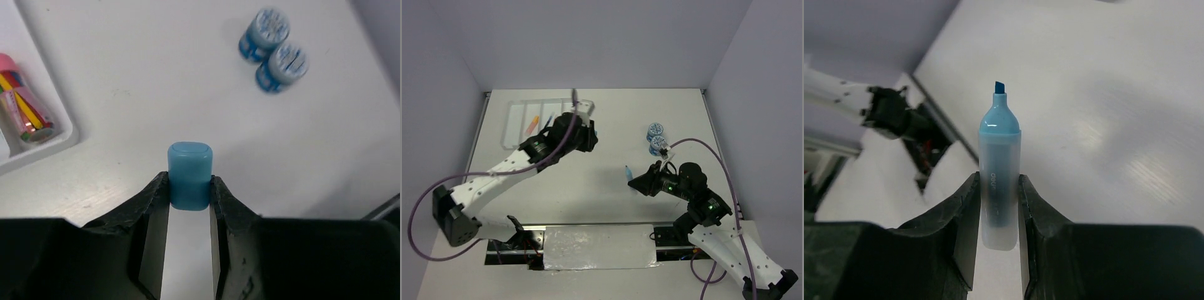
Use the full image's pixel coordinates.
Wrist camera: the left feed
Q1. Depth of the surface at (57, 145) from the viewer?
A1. The camera is 328 mm from the surface at (57, 145).

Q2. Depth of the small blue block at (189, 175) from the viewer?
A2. The camera is 134 mm from the small blue block at (189, 175).

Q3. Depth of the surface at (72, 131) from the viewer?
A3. The camera is 330 mm from the surface at (72, 131).

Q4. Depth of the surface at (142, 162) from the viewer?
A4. The camera is 382 mm from the surface at (142, 162).

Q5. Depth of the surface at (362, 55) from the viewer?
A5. The camera is 534 mm from the surface at (362, 55).

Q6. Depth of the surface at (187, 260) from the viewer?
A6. The camera is 377 mm from the surface at (187, 260).

